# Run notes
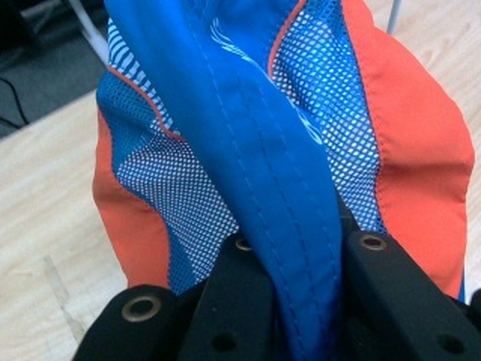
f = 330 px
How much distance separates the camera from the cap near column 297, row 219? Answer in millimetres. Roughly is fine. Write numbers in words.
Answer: Seventy-three millimetres.
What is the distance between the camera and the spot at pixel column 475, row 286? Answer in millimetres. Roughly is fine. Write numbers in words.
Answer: Two hundred fifty-two millimetres.
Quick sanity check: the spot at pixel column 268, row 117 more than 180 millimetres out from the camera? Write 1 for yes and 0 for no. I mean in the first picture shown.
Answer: 0
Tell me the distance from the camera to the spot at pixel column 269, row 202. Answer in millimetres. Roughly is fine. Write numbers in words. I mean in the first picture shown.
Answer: Seventy-four millimetres.
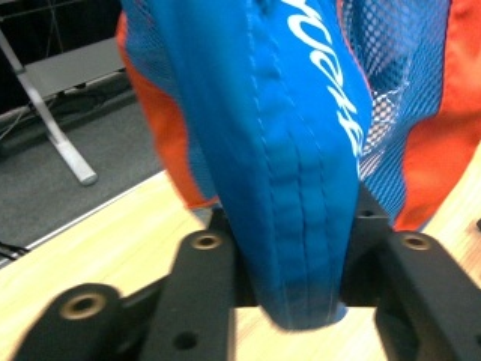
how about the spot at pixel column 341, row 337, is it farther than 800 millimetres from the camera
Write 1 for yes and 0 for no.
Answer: 0
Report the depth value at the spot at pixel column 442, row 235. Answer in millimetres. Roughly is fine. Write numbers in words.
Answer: Four hundred fourteen millimetres.
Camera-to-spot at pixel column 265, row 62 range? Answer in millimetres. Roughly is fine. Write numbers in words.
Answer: Sixty-two millimetres.
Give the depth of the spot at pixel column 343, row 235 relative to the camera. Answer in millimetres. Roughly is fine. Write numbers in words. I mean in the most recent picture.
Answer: Seventy-three millimetres.
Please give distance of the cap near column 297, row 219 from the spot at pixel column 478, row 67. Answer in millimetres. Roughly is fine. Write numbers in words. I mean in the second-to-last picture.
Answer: Four hundred forty-four millimetres.
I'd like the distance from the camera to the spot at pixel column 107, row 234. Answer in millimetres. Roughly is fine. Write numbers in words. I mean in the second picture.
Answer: Four hundred sixty-one millimetres.
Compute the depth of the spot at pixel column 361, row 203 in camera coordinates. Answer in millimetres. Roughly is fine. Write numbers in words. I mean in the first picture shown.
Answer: One hundred ten millimetres.
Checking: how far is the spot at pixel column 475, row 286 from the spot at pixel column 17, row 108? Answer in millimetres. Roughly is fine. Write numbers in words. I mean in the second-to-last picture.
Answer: One thousand five hundred seventy-two millimetres.
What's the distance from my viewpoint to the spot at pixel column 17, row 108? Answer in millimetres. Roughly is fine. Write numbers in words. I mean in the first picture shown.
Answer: One thousand three hundred forty-one millimetres.
